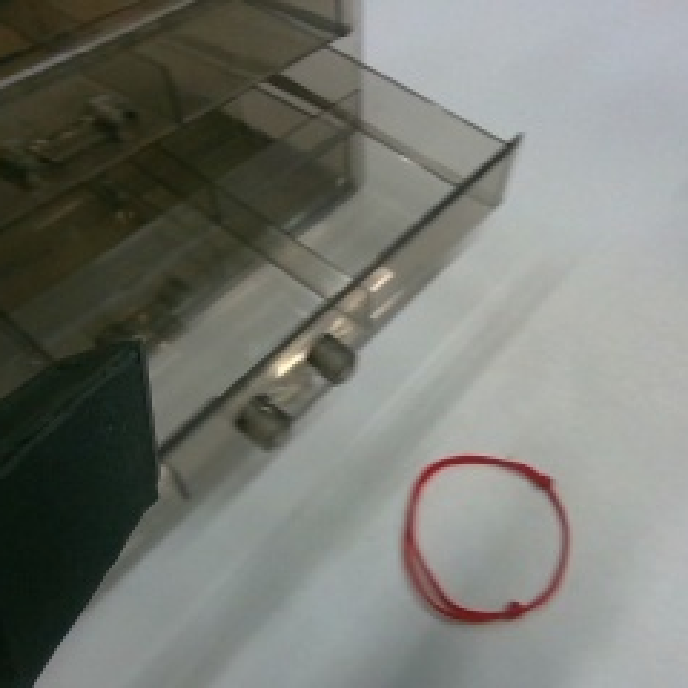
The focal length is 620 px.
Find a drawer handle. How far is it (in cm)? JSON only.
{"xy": [107, 121], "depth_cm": 16.2}
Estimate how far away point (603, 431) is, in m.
0.21
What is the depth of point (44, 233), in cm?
16.6
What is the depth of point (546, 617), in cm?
17.4
